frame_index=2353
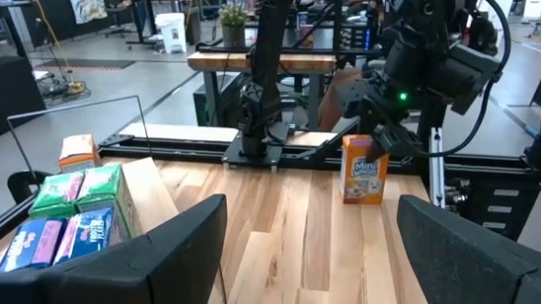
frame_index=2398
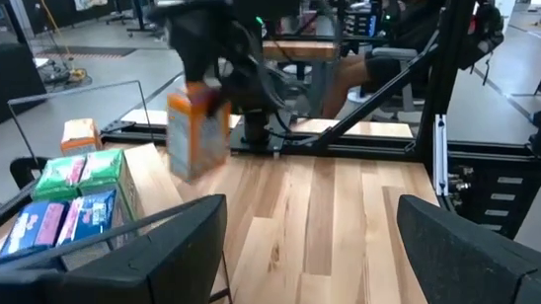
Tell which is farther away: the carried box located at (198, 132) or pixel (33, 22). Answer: pixel (33, 22)
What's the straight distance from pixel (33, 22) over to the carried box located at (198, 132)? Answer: 209.8 in
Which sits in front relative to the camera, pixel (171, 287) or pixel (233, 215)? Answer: pixel (171, 287)
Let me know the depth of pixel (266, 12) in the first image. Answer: 21.6 in
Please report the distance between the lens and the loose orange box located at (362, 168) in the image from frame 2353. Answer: 22.0 in
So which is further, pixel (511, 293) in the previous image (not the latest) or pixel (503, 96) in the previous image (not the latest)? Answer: pixel (503, 96) in the previous image (not the latest)
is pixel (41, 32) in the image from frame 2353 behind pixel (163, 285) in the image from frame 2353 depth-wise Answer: yes
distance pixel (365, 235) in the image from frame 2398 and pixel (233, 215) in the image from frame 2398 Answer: 8.7 in
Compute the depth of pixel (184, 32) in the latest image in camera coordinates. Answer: 13.7 in
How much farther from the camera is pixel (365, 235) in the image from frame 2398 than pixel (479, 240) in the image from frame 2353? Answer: 16.8 in
